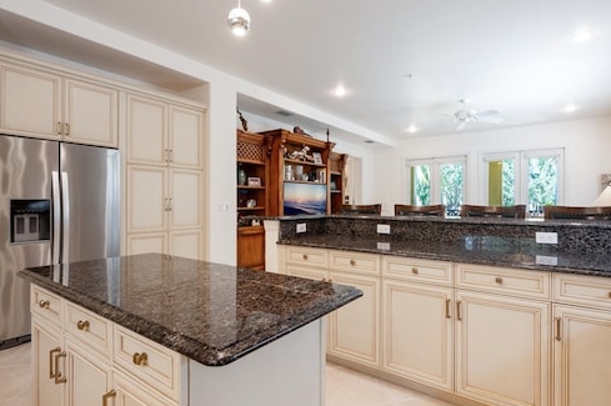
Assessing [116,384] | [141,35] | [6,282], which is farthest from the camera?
[141,35]

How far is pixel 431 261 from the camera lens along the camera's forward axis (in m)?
1.98

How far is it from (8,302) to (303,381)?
2.84 meters

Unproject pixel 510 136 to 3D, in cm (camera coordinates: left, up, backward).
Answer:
(-430, 138, -681)

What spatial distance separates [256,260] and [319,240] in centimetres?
247

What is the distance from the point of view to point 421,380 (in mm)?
2024

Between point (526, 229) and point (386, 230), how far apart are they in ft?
3.36

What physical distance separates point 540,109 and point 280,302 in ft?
20.6

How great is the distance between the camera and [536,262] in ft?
5.46

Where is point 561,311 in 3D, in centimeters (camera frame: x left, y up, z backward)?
(-126, -53, -156)

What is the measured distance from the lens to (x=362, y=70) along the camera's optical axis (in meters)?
4.13

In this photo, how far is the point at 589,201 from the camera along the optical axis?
5998 mm

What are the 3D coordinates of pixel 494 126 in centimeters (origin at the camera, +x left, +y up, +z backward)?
(-394, 158, -680)

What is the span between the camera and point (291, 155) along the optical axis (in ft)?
18.7

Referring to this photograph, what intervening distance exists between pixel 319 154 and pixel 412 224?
395cm

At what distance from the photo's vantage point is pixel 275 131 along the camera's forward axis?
5.25 meters

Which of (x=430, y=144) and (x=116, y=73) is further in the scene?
(x=430, y=144)

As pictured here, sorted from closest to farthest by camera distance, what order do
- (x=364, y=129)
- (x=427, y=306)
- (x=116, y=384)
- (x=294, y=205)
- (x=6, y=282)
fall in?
(x=116, y=384) → (x=427, y=306) → (x=6, y=282) → (x=294, y=205) → (x=364, y=129)

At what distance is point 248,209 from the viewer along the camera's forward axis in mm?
5239

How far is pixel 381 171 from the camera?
28.4 ft

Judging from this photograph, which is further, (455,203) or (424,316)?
(455,203)

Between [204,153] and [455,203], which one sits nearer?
[204,153]

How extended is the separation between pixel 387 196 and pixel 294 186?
11.6 ft
